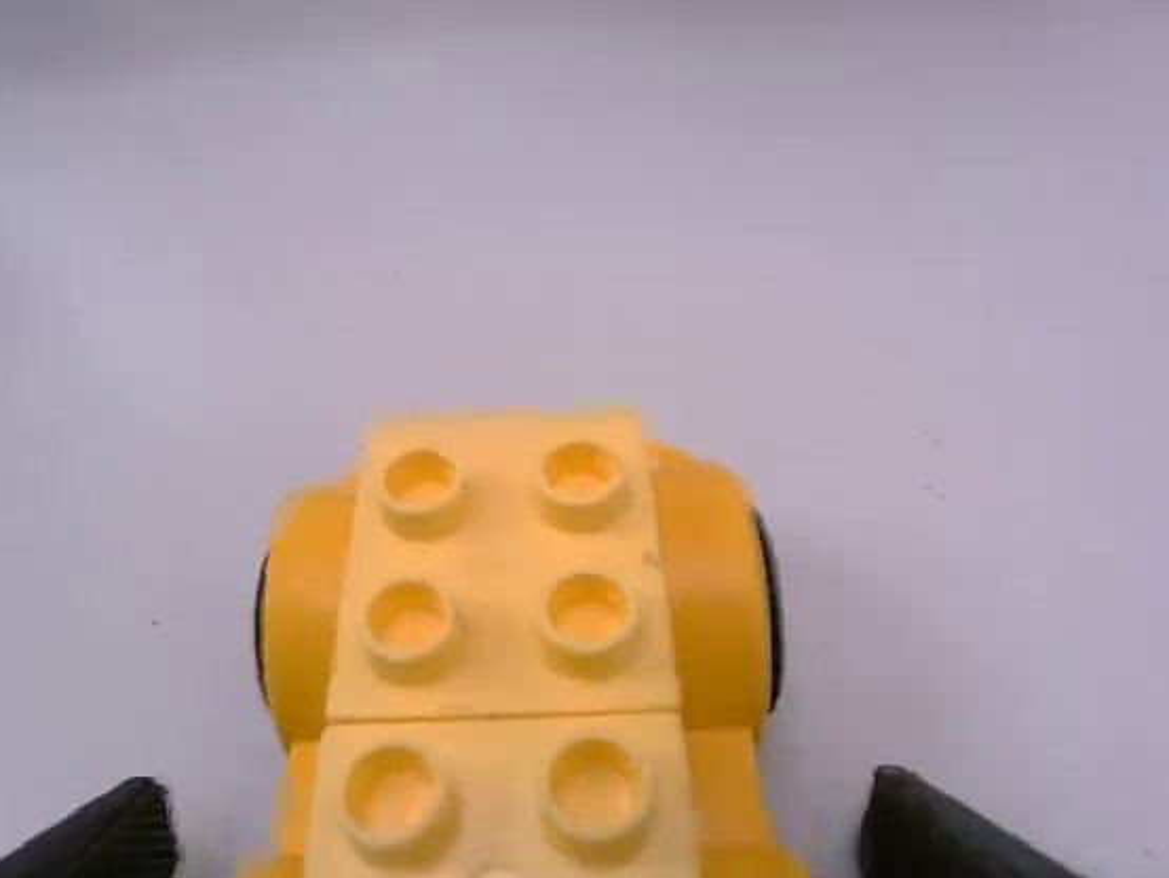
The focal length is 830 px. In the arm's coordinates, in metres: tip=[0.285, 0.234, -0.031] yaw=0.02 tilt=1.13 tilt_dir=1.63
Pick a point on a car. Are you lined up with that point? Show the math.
Car: pixel (501, 716)
Spot straight below the gripper: (514, 819)
Gap right in the picture ~ 0.001 m
Gap up in the picture ~ 0.000 m
Picture right, in the arm's axes = (cos(yaw), sin(yaw)) = (cos(0.02), sin(0.02)) = (1.000, 0.020)
Picture up, in the arm's axes = (-sin(yaw), cos(yaw)) = (-0.020, 1.000)
Move = gap right * picture right + gap up * picture up = 0.001 * (1.000, 0.020) + 0.000 * (-0.020, 1.000) = (0.001, 0.000) m
Target = tip + move = (0.285, 0.234) + (0.001, 0.000) = (0.286, 0.234) m
Distance to move = sqrt(0.001**2 + 0.000**2) = 0.001 m
Lined up (within 0.02 m)? 0.001 < 0.02, so yes
